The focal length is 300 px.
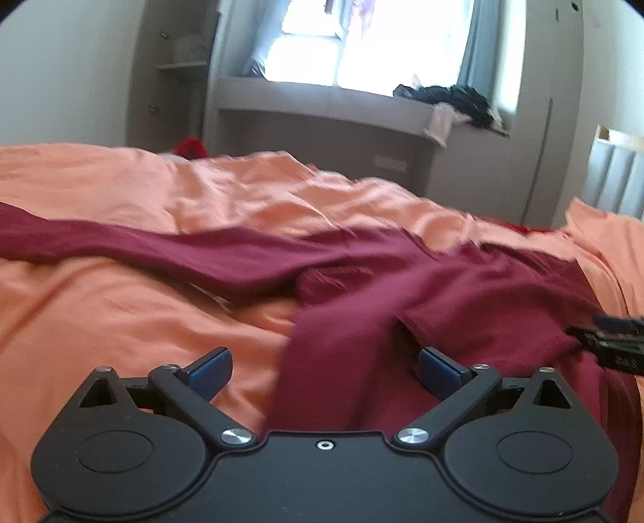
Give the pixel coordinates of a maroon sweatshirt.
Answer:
[463,290]

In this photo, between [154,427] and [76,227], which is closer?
[154,427]

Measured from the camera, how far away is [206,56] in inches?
59.91

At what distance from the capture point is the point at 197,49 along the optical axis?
1.489 metres

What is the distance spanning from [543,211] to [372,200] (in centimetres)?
180.5

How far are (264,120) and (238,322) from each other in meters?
2.224

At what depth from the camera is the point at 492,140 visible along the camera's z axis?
1.512m

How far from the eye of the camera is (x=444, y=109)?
4.732 ft

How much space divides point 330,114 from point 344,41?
92.4cm

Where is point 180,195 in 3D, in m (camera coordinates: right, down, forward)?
(-0.298, -0.164, 0.543)

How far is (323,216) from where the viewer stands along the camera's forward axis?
486 millimetres

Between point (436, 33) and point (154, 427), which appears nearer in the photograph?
point (154, 427)

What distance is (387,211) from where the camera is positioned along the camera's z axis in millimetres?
546

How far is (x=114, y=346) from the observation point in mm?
132

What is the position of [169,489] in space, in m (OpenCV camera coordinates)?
(-0.032, 0.043, 0.043)

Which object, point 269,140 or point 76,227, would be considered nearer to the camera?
point 76,227

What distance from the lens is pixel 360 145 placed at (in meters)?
2.115

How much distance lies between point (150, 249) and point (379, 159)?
86.13 inches
